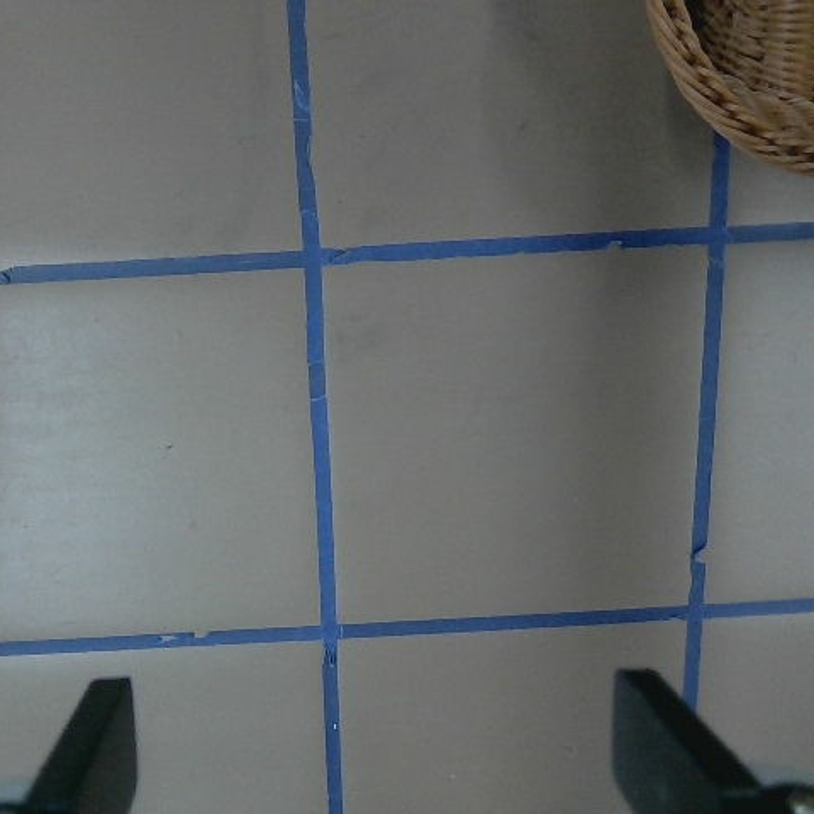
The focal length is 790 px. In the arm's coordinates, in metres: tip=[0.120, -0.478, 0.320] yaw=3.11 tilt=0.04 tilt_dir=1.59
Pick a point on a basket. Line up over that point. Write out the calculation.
Basket: pixel (760, 66)
Spot straight below the gripper: (330, 424)
Gap right in the image ≈ 0.236 m
Gap up in the image ≈ 0.197 m
Image right, in the arm's axes = (cos(yaw), sin(yaw)) = (cos(3.11), sin(3.11)) = (-1.000, 0.032)
Image up, in the arm's axes = (-sin(yaw), cos(yaw)) = (-0.032, -1.000)
Move = gap right · image right + gap up · image up = 0.236 · (-1.000, 0.032) + 0.197 · (-0.032, -1.000) = (-0.242, -0.189) m
Goal = tip + move = (0.120, -0.478) + (-0.242, -0.189) = (-0.122, -0.667) m
Distance to move = √((-0.242)² + (-0.189)²) = 0.307 m
Lined up to begin with (within 0.02 m)? 0.307 ≥ 0.02, so no
